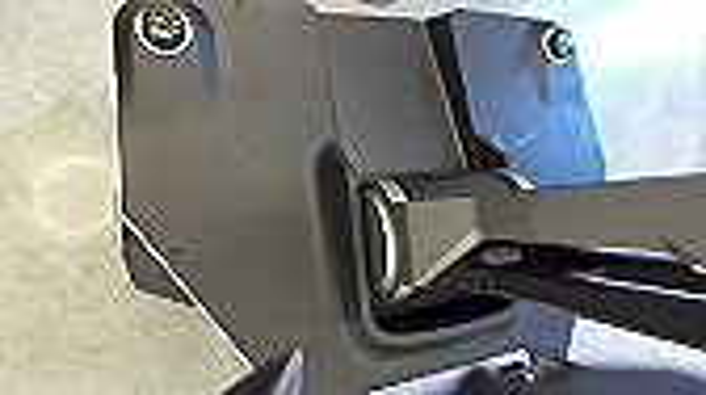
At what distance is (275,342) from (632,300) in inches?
11.89

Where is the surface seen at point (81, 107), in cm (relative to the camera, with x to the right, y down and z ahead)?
(-44.9, -15.0, 63.1)

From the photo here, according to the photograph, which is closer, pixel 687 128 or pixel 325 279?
pixel 325 279

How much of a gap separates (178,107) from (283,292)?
0.720 ft

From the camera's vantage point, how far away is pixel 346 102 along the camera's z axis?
488mm

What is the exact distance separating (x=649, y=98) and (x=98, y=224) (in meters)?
1.38

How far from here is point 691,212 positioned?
148mm

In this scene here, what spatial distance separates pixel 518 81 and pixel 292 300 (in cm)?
43.6

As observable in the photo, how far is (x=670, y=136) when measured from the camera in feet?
3.61

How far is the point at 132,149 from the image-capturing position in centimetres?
37.5

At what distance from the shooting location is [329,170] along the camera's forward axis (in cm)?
41.1

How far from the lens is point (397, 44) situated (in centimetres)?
54.5

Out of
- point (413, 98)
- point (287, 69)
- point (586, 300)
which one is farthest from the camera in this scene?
point (413, 98)

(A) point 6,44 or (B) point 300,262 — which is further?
(A) point 6,44

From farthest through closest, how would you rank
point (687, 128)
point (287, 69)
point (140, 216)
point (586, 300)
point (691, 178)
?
point (687, 128) > point (287, 69) > point (140, 216) > point (586, 300) > point (691, 178)

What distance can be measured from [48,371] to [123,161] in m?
0.47

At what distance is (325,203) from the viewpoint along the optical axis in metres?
0.41

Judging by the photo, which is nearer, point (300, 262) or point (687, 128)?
point (300, 262)

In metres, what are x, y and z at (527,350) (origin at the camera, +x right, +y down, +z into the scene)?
(0.217, 0.192, 0.474)

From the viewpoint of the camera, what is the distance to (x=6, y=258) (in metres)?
0.59

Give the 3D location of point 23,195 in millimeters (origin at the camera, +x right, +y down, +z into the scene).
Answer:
(-522, -3, 603)

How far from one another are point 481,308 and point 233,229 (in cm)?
30.0

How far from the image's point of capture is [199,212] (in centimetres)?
38.2
